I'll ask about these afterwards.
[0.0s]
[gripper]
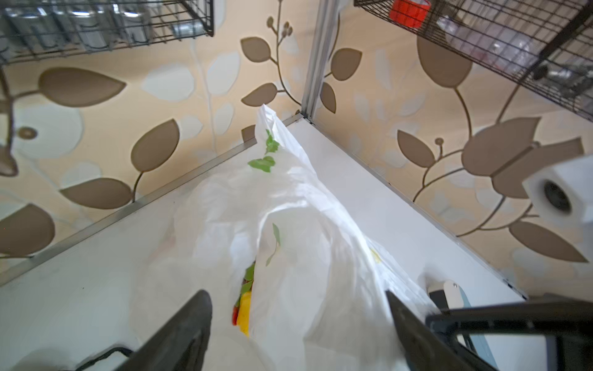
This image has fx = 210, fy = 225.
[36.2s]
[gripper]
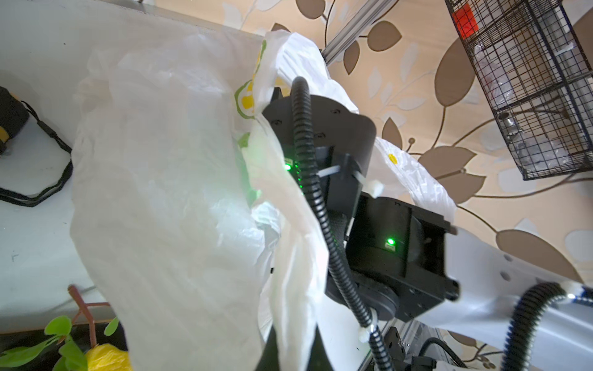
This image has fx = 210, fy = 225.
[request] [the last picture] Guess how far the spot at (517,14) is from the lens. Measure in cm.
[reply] 34.8 centimetres
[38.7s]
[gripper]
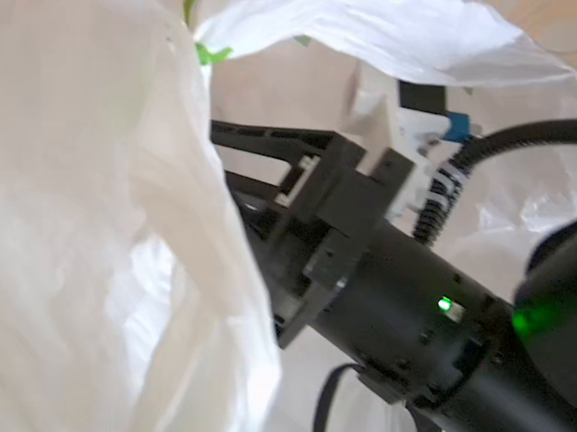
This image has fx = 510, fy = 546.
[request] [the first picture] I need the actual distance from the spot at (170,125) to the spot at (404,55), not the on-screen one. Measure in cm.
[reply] 48.8 centimetres
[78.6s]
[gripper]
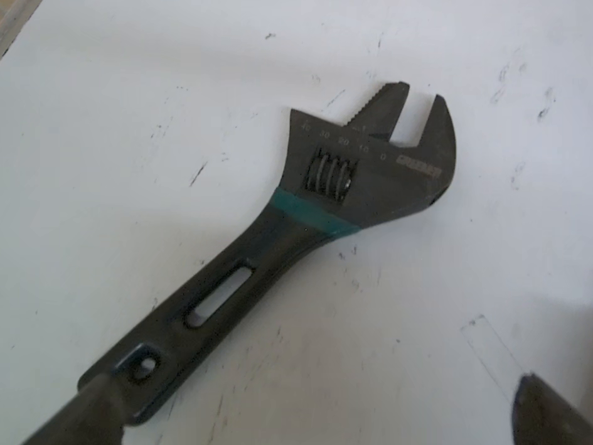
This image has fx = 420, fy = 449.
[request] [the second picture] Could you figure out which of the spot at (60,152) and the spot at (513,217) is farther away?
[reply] The spot at (513,217)
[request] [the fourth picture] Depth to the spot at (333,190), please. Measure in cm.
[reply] 19.4 centimetres
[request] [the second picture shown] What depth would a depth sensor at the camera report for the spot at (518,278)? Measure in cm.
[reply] 13.2 centimetres
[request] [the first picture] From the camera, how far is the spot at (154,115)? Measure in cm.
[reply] 35.8 centimetres
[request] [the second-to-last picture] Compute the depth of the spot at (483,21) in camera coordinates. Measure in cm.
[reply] 24.3 centimetres
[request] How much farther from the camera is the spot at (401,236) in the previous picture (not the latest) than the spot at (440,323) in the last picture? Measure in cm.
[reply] 4.5 centimetres
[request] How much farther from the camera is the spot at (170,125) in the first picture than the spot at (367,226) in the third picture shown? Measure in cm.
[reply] 19.5 centimetres
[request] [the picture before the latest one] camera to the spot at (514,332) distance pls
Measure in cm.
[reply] 21.9 centimetres
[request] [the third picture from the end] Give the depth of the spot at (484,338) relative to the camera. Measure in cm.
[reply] 13.4 centimetres
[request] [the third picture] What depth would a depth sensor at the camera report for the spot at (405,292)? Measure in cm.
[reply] 21.6 centimetres
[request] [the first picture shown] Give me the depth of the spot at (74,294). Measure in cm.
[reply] 31.9 centimetres
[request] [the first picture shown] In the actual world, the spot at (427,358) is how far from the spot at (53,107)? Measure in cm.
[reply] 42.9 centimetres
